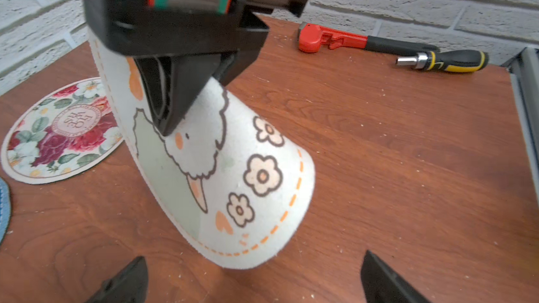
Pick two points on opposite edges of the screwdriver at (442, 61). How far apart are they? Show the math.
True span ~ 12.9 cm
Endpoints: (396, 61), (488, 61)
Span in pixels = 488 - 396 = 92 px
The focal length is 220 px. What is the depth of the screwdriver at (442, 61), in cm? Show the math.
Distance = focal length * true span / span in pixels = 220 * 12.9 / 92 = 30.8 cm
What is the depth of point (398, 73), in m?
0.33
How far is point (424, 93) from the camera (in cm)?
30.1
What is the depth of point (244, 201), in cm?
10.4
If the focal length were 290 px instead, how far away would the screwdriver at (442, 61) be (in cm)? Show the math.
Distance = focal length * true span / span in pixels = 290 * 12.9 / 92 = 40.7 cm
